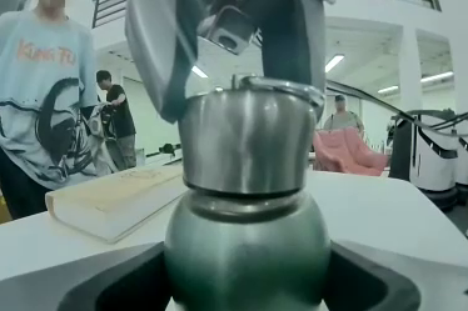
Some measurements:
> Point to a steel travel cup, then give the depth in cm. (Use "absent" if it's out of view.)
(248, 260), 6.4 cm
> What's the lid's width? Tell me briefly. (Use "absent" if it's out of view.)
To grasp the lid, the gripper must open about 5.3 cm.
